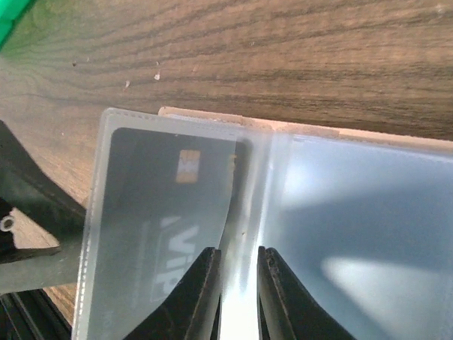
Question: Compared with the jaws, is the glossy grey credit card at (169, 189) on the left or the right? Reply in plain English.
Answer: Horizontally, the glossy grey credit card at (169, 189) is offset from the gripper to the left.

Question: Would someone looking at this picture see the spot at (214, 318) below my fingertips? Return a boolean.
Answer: True.

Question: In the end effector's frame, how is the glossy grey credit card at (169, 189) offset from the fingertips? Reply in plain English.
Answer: Using the gripper's own axes, the move from the fingertips to the glossy grey credit card at (169, 189) is 2.3 cm left, 2.3 cm up and 0.8 cm forward.

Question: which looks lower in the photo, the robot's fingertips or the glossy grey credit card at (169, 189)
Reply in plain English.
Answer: The robot's fingertips are lower in the photo.

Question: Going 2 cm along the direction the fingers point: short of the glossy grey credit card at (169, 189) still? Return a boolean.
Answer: false

